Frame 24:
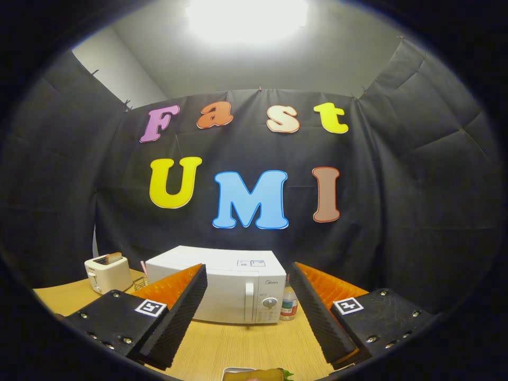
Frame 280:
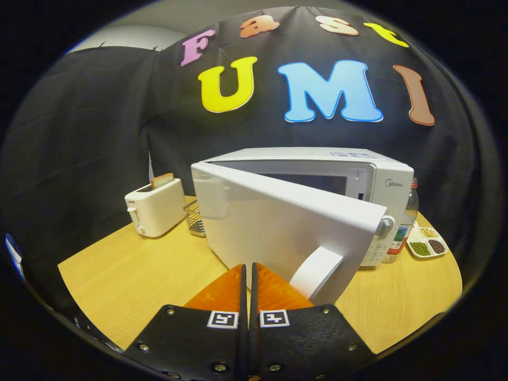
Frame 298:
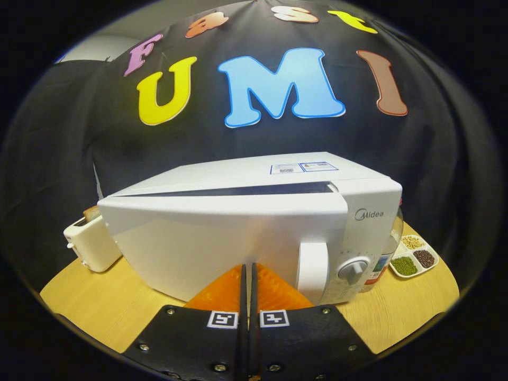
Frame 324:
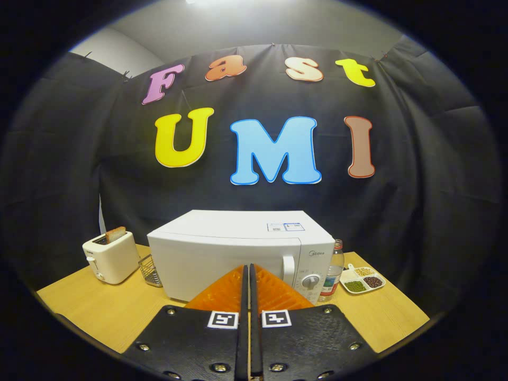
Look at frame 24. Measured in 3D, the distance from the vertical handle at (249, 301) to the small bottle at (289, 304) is 12.9 cm.
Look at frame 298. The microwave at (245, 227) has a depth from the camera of 12.1 cm.
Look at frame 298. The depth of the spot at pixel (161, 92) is 49.0 cm.
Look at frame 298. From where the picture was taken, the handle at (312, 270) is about 9.8 cm away.
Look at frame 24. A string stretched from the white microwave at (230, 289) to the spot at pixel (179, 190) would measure 62.8 cm.
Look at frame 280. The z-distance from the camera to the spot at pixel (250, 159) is 28.6 cm.
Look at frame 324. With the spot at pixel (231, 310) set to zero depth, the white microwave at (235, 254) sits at 22.0 cm.
